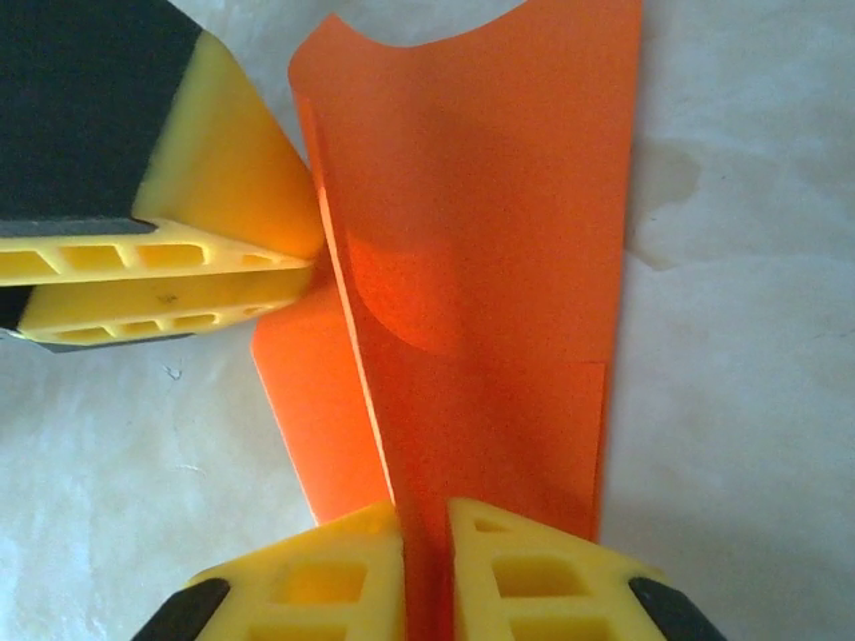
- Camera view: the orange sheet located at (470, 154) left or right of the gripper?
- right
- How deep is the orange sheet located at (470, 154) relative to the fingertips, in the gripper's pointing direction? A rough figure will do.
- 0.07 metres
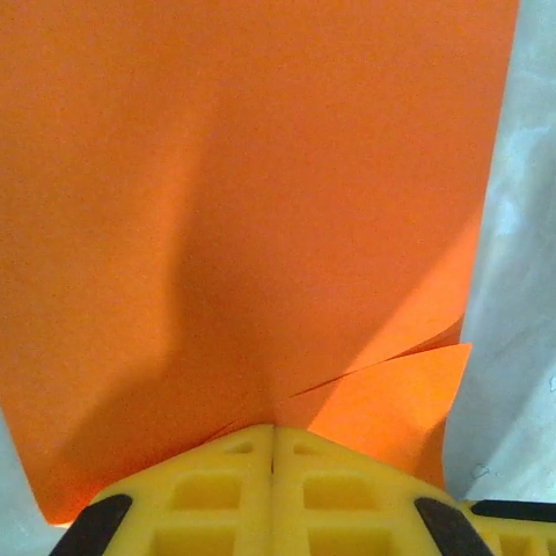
- Camera view: the orange sheet located at (207, 207) left or right of the gripper?
- left
